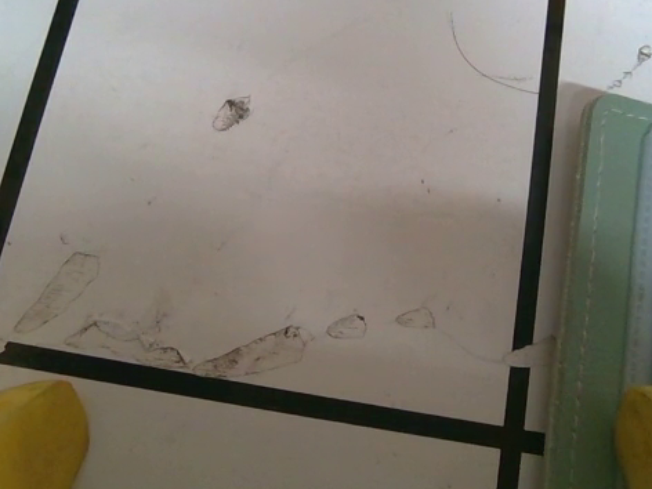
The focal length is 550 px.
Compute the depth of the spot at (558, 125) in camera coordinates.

Depth: 11.0 cm.

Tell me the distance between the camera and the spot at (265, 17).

It's about 10.9 cm away.

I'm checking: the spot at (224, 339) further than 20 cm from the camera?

No

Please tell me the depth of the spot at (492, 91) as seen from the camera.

I'd say 11.0 cm.

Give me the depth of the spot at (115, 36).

Somewhere near 10.7 cm.

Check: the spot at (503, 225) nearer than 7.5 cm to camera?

No

